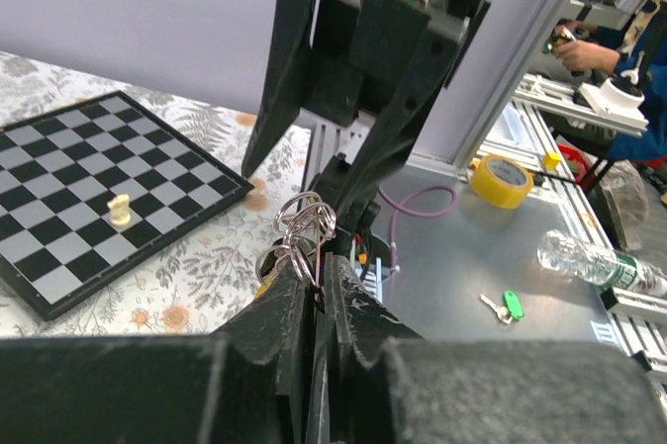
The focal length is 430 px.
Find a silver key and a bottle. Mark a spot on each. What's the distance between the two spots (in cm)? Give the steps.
Silver key: pixel (502, 312), depth ≈ 60.9 cm
Bottle: pixel (604, 266), depth ≈ 67.3 cm
Difference in the image plane ≈ 19.9 cm
Depth difference = 67.3 − 60.9 = 6.4 cm
Total distance = √(difference in the image plane² + depth difference²) = √(19.9² + 6.4²) = 20.9 cm
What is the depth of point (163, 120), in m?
0.736
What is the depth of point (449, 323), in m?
0.576
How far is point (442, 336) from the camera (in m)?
0.560
